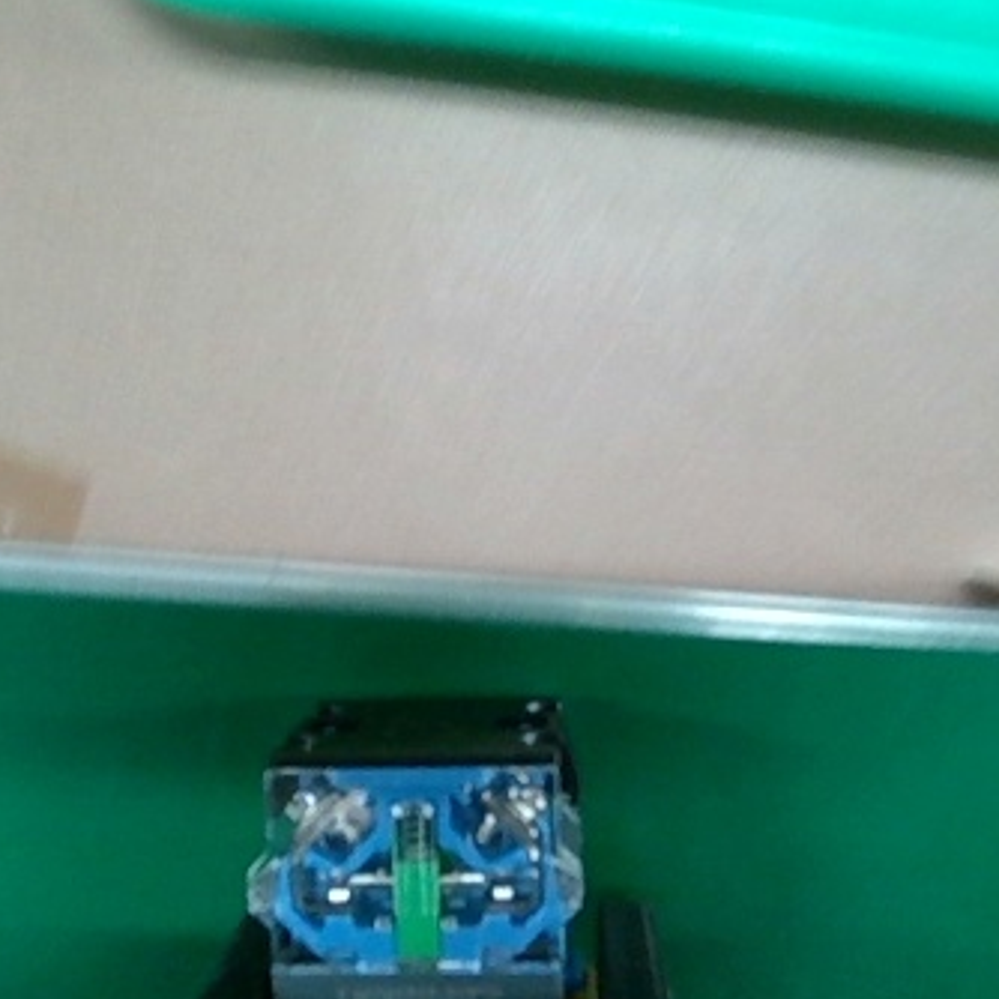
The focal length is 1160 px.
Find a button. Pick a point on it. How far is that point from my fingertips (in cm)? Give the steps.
Where the fingertips would meet: at (457, 970), depth ~ 16.4 cm
Button: at (423, 913), depth ~ 12.8 cm
Ahead = object depth - fingertip depth = 12.8 - 16.4 = -3.6 cm
Right of the fingertips ~ -0.1 cm
Down from the fingertips ~ -1.9 cm
Total distance = sqrt(ahead**2 + right**2 + down**2) = sqrt((-3.6)**2 + (-0.1)**2 + (-1.9)**2) = 4.1 cm
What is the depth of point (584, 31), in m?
0.197
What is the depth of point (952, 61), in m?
0.194
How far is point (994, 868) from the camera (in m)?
0.164
